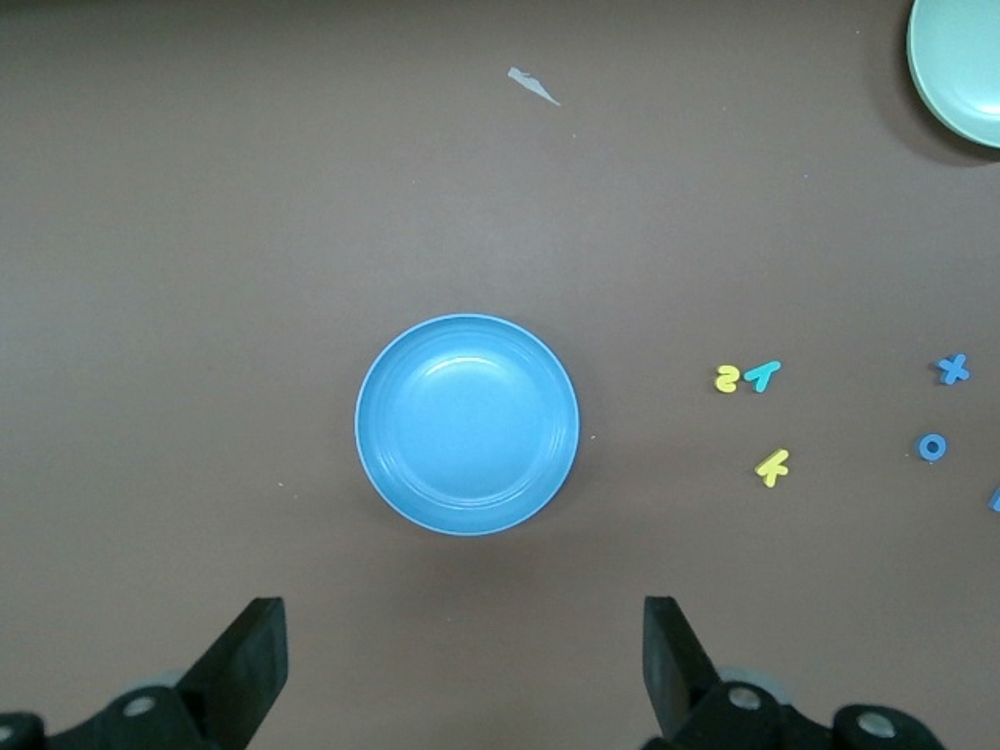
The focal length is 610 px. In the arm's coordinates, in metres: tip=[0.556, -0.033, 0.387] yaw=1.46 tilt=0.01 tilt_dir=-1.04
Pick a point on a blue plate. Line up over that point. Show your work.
Blue plate: pixel (466, 417)
Going straight down, the gripper lands at: (497, 410)
Error right in the image ≈ -0.028 m
Error up in the image ≈ -0.006 m
Image right, in the arm's axes = (cos(yaw), sin(yaw)) = (cos(1.46), sin(1.46)) = (0.111, 0.994)
Image up, in the arm's axes = (-sin(yaw), cos(yaw)) = (-0.994, 0.111)
Move = error right × image right + error up × image up = -0.028 × (0.111, 0.994) + (-0.006) × (-0.994, 0.111) = (0.003, -0.028) m
Goal = tip + move = (0.556, -0.033) + (0.003, -0.028) = (0.559, -0.061) m
Distance to move = √(0.003² + (-0.028)²) = 0.028 m
Lined up before the move (within 0.02 m)? 0.028 ≥ 0.02, so no
